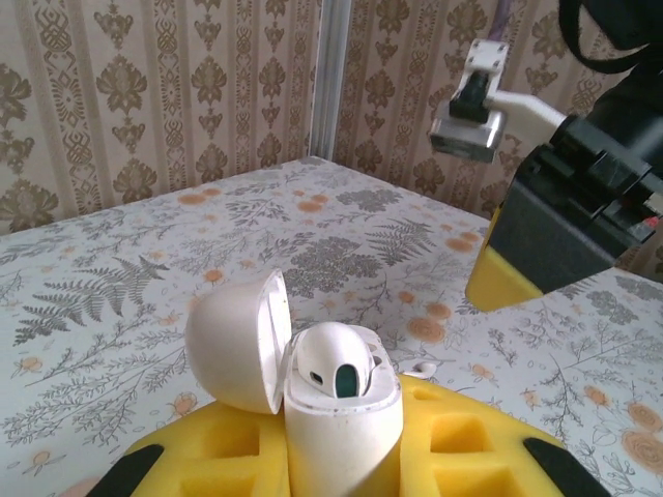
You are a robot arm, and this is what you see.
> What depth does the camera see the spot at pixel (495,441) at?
The distance between the camera and the spot at pixel (495,441) comes out to 61 mm.
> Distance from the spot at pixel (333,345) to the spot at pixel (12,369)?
The straight-line distance between the spot at pixel (12,369) and the spot at pixel (333,345) is 364 mm.
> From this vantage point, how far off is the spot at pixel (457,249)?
Relative to the camera, the spot at pixel (457,249) sits at a depth of 588 mm.
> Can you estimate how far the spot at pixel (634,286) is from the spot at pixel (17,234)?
distance from the spot at pixel (17,234) to the spot at pixel (634,286) is roughly 802 mm
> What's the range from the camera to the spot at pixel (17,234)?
The distance from the camera to the spot at pixel (17,234) is 479 mm.
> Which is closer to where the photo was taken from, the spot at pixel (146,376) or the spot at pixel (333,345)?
Weighing the spot at pixel (146,376) against the spot at pixel (333,345) for camera distance, the nearer is the spot at pixel (333,345).
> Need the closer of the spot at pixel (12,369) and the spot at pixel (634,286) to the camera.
Depth-wise, of the spot at pixel (12,369) and the spot at pixel (634,286), the nearer is the spot at pixel (12,369).
